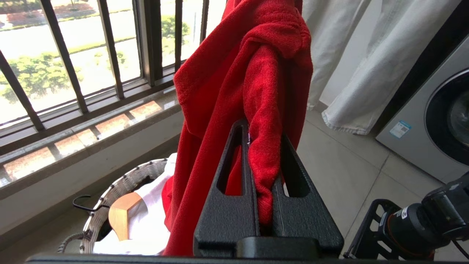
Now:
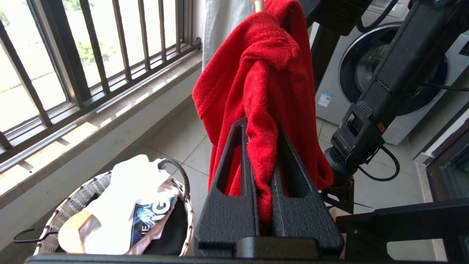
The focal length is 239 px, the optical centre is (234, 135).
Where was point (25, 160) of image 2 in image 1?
[96, 125]
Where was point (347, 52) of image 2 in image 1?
[446, 83]
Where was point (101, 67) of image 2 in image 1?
[178, 49]
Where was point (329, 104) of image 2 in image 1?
[403, 135]
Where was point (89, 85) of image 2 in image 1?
[163, 65]
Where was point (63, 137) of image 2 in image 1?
[130, 111]
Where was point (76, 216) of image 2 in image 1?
[128, 196]
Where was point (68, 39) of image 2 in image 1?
[156, 19]
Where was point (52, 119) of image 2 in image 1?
[125, 92]
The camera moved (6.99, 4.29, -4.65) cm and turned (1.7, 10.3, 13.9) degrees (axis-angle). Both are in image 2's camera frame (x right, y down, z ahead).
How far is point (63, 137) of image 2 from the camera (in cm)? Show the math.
Same point in image 1: (130, 111)
Lens distortion: small
Corrected for the turn = (130, 111) rotated by (-1.7, -10.3, -13.9) degrees = (72, 150)
Parallax in y = 150 − 137 = 13 px
Pixels from centre = 150 − 135 = 15 px
Depth = (focal length × move down − pixels from centre × move ahead) / parallax = (239 × 4.29 − 15 × (-4.65)) / 13 = (1025.31 − (-69.75)) / 13 = 1095.06 / 13 = 84.2 cm
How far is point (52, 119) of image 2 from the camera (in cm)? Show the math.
Same point in image 1: (125, 92)
Lens distortion: small
Corrected for the turn = (125, 92) rotated by (-1.7, -10.3, -13.9) degrees = (61, 131)
Parallax in y = 131 − 119 = 12 px
Pixels from centre = 131 − 135 = -4 px
Depth = (focal length × move down − pixels from centre × move ahead) / parallax = (239 × 4.29 − (-4) × (-4.65)) / 12 = (1025.31 − 18.6) / 12 = 1006.71 / 12 = 83.9 cm
